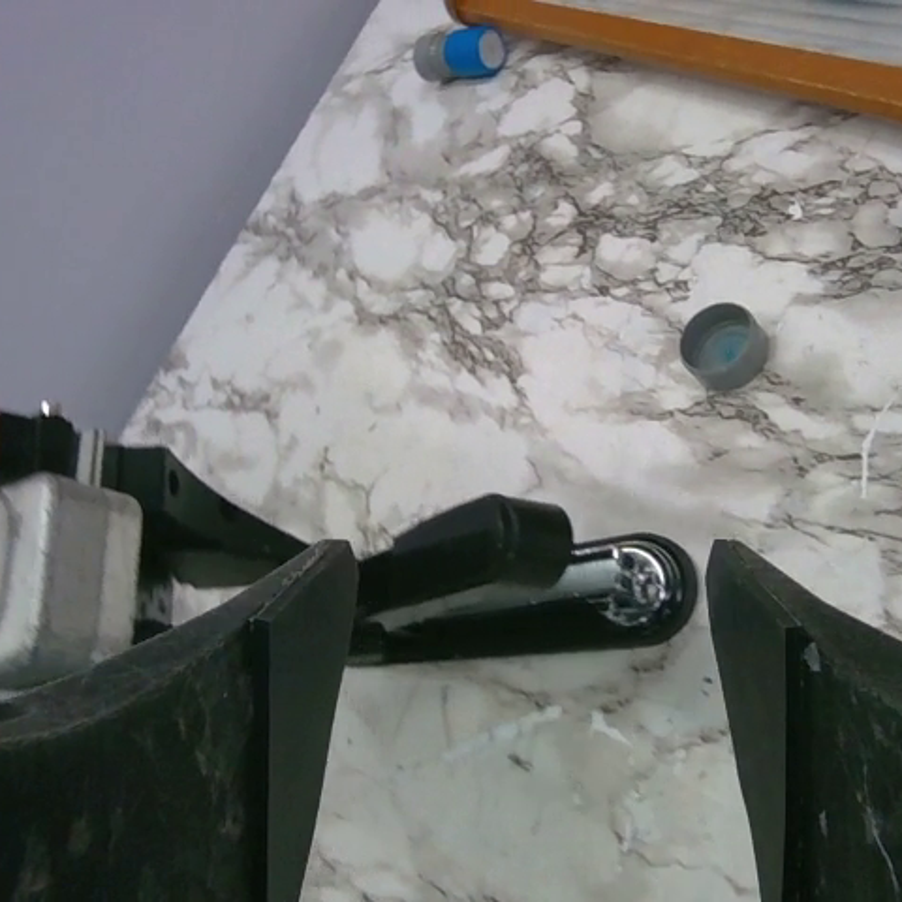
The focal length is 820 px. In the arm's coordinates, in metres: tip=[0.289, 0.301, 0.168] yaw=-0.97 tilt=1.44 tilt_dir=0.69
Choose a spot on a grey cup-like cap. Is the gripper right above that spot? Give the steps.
Grey cup-like cap: pixel (720, 339)
Where the gripper would land: (810, 721)
Error right in the image ≈ -0.008 m
Error up in the image ≈ 0.150 m
Image right, in the arm's axes = (cos(yaw), sin(yaw)) = (cos(-0.97), sin(-0.97)) = (0.565, -0.825)
Image up, in the arm's axes = (-sin(yaw), cos(yaw)) = (0.825, 0.565)
Move = error right · image right + error up · image up = -0.008 · (0.565, -0.825) + 0.150 · (0.825, 0.565) = (0.119, 0.091) m
New position = tip + move = (0.289, 0.301) + (0.119, 0.091) = (0.408, 0.392) m
Length of the move = √(0.119² + 0.091²) = 0.150 m
Lined up (within 0.02 m)? 0.150 ≥ 0.02, so no
